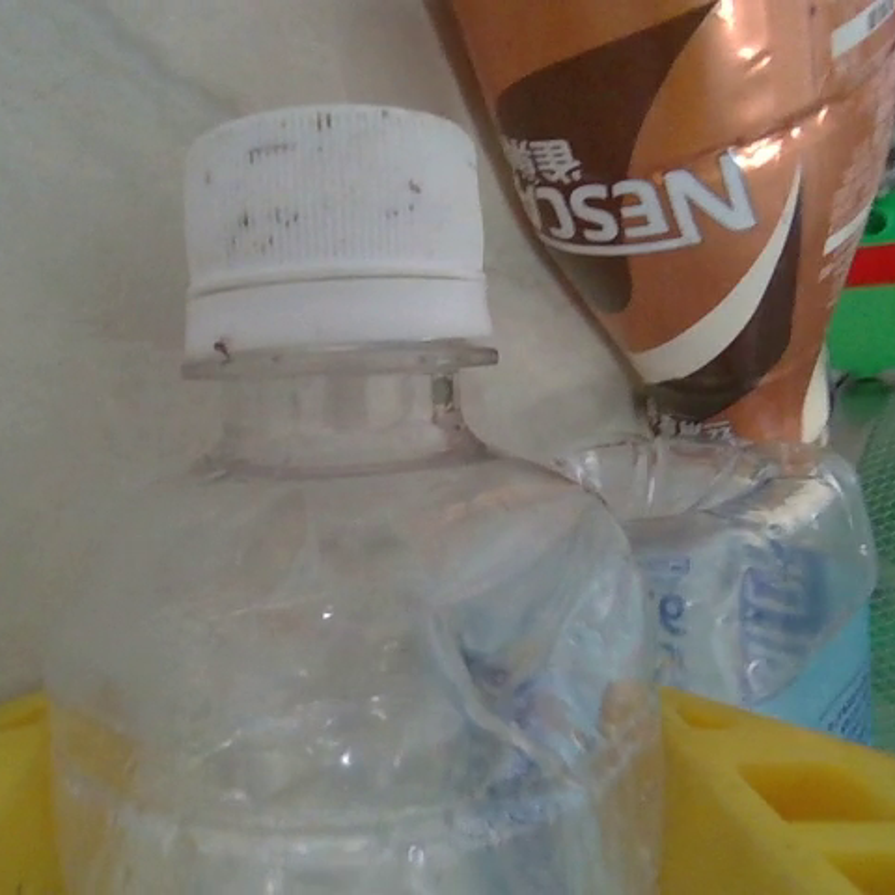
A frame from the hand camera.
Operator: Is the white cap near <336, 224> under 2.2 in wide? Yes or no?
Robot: yes
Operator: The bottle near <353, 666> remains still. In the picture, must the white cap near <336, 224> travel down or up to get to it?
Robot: down
